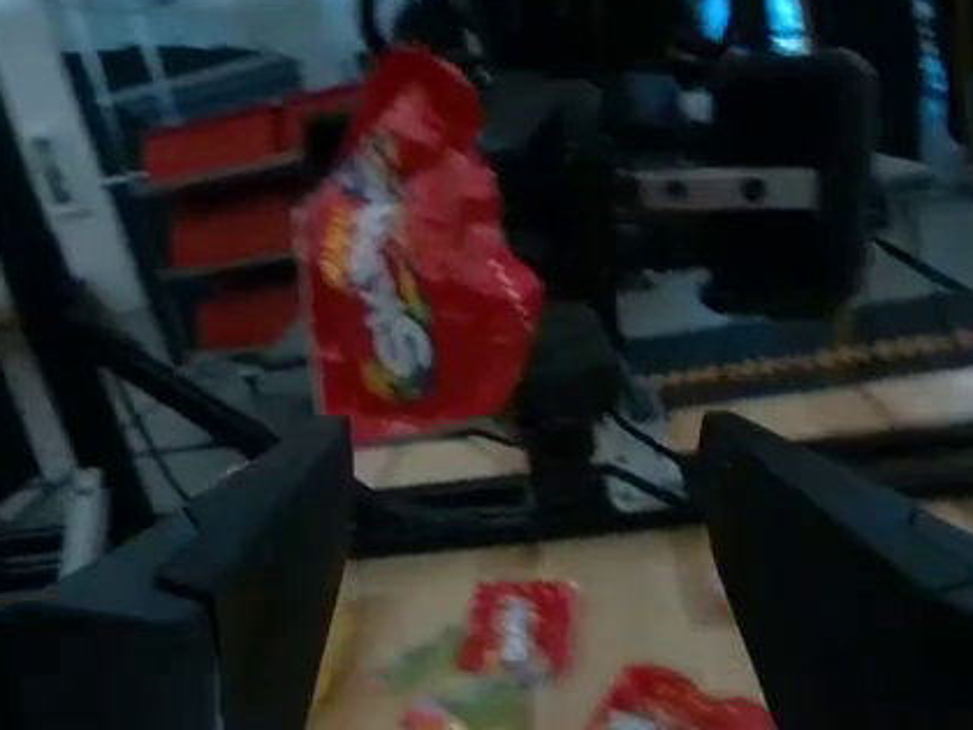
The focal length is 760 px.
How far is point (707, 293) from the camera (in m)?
0.198
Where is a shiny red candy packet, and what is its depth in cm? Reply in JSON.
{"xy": [422, 297], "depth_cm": 13.9}
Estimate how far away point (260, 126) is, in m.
2.674
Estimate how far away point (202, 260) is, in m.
2.852
